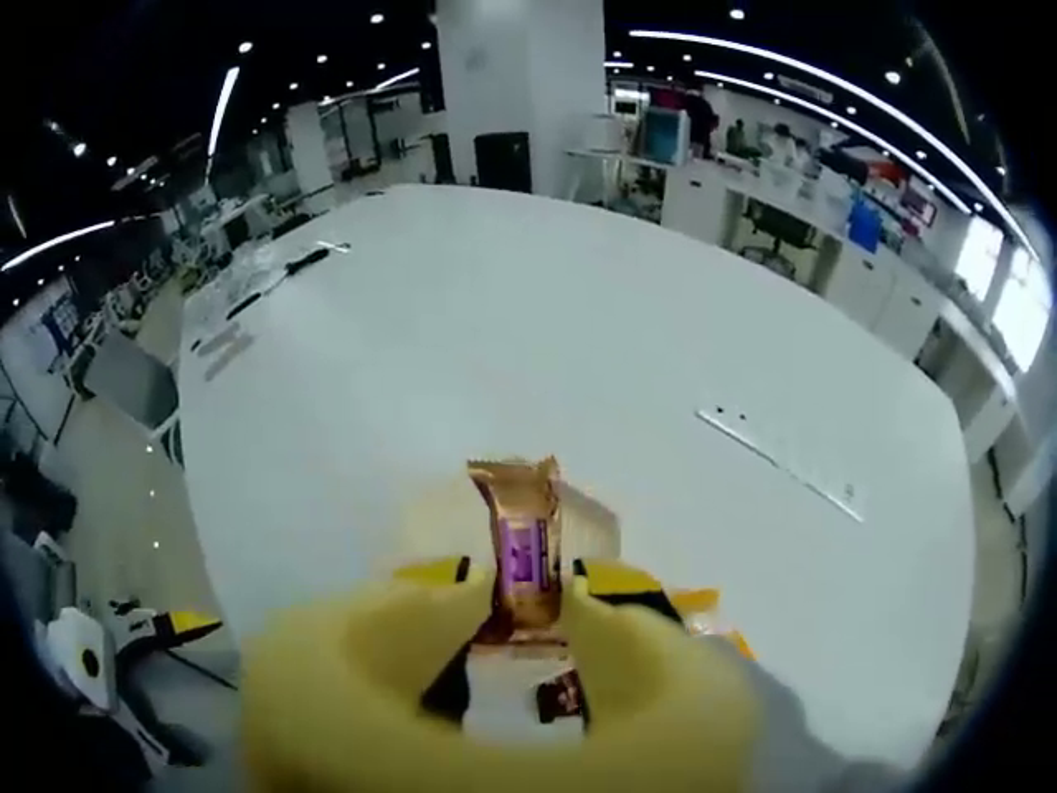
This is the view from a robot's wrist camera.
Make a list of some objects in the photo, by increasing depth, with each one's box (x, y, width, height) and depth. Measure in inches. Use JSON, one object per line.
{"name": "white cabinet", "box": [662, 165, 66, 80], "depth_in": 65.2}
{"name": "black office chair", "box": [738, 200, 80, 79], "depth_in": 75.4}

